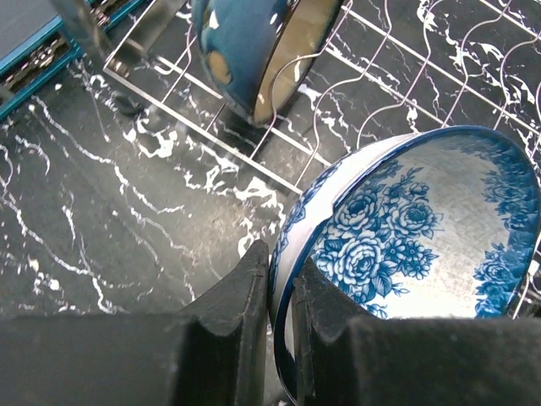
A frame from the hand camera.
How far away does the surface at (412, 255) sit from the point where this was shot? 6.8 in.
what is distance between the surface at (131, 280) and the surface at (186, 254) 1.8 in.
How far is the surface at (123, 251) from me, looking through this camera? 11.5 in.
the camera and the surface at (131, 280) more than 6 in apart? Yes.
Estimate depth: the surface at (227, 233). 11.9 in.
